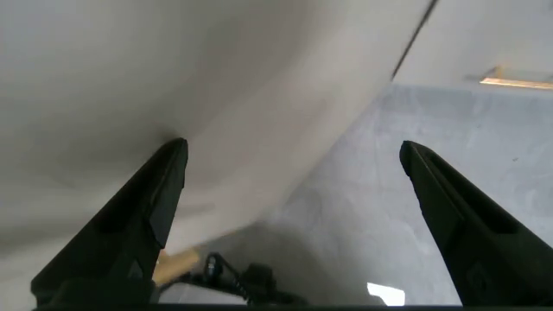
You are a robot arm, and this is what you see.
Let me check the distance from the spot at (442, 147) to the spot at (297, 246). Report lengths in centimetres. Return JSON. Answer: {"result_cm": 42.6}
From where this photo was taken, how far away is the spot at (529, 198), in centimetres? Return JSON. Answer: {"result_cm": 61.3}
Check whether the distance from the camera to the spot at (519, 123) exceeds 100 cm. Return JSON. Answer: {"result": false}
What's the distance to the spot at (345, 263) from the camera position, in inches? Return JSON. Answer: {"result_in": 26.7}
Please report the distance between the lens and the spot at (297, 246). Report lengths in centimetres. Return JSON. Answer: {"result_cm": 71.0}
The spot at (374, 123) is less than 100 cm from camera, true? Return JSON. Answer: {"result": true}
